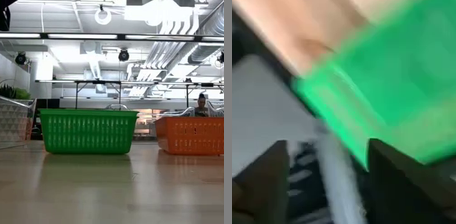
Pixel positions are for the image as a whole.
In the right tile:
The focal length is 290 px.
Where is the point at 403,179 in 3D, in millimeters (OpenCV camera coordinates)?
(15, 17, 79)

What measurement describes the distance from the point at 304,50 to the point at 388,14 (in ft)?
0.286

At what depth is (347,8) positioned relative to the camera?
24.8 cm

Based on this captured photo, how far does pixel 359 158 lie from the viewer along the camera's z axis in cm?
33.3

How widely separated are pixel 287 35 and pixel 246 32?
0.043 m

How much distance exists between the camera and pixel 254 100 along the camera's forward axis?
46.21 inches

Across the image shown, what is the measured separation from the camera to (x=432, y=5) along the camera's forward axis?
0.233 m

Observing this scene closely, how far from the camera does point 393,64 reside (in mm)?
267

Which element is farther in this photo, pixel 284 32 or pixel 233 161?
pixel 233 161

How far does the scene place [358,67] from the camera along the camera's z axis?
276mm

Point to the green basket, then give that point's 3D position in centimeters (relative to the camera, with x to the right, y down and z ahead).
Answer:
(441, 92), at (8.4, -1.7, 27.3)

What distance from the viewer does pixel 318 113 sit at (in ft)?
1.047

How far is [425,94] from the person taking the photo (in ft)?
0.908

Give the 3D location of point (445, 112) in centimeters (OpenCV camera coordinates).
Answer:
(9.0, 0.0, 28.1)

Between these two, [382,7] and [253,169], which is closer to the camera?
[253,169]

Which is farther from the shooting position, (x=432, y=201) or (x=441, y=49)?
(x=441, y=49)

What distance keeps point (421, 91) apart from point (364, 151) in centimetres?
9.4

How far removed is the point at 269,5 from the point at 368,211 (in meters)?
0.266
